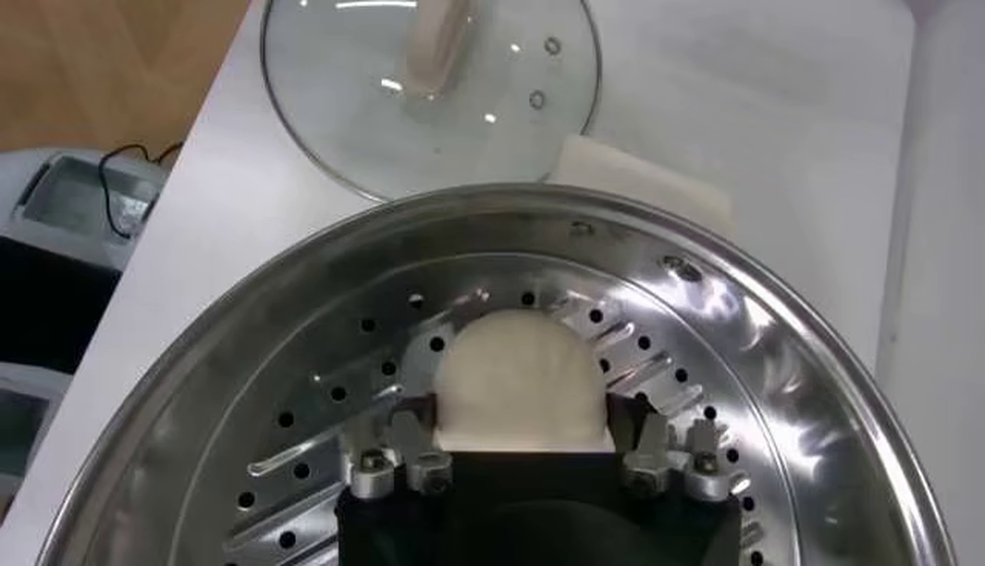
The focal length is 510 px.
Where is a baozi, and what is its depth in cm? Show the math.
Position in the image: (519, 385)
Opposite edges: (434, 380), (605, 380)
Size in pixels = 605 - 434 = 171 px
Real size ≈ 7.8 cm
Depth = focal length * real size / size in pixels = 510 * 7.8 / 171 = 23.3 cm
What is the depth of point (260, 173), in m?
0.391
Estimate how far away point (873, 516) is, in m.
0.181
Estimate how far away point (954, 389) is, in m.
0.367
